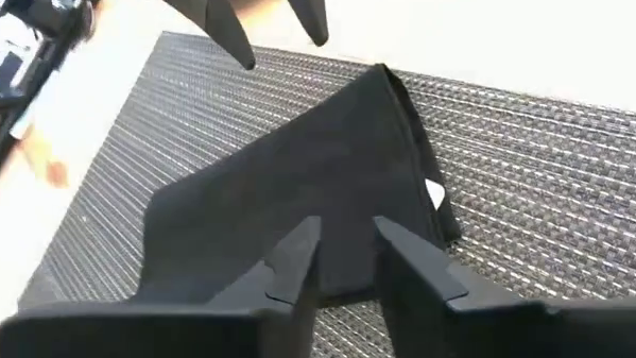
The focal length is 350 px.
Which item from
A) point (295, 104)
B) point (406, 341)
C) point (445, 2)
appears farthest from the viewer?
point (295, 104)

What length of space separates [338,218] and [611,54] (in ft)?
0.543

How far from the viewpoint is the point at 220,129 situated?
1.001 feet

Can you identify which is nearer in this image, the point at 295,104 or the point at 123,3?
the point at 295,104

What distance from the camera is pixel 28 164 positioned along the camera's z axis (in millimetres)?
513

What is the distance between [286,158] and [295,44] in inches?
4.07

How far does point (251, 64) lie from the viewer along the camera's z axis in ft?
0.619

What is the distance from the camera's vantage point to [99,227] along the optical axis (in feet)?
1.185

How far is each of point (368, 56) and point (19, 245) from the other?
50.1 cm

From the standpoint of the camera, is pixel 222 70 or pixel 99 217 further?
pixel 99 217

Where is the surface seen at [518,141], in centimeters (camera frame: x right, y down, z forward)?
(10.5, -1.9, 17.8)

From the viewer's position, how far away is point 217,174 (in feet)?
0.948

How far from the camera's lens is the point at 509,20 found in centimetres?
19.9

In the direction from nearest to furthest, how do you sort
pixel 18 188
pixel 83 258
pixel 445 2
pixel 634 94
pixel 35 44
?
pixel 634 94 < pixel 445 2 < pixel 83 258 < pixel 18 188 < pixel 35 44

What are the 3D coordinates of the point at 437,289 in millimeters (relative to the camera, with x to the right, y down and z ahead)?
(22, 20, 63)

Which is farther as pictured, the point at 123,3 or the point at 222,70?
the point at 123,3

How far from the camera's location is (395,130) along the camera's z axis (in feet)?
0.693

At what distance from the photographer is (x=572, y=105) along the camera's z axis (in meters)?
0.170

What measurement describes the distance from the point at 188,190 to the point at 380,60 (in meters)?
0.192

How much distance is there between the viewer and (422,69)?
0.220 m

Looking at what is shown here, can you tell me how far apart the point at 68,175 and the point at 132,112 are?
12.8cm

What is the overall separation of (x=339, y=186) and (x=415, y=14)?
0.129 m

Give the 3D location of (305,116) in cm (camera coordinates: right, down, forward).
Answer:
(-0.9, -4.6, 25.4)
